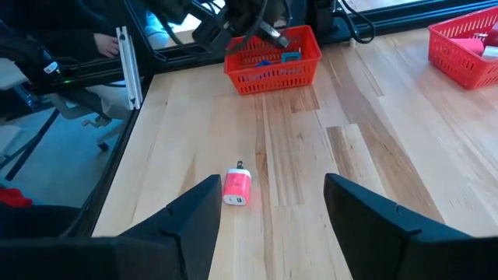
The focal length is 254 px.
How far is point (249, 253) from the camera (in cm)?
26.9
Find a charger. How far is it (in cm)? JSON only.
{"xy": [237, 187], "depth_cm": 29.1}
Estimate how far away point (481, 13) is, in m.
0.390
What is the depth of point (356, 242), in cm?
8.0
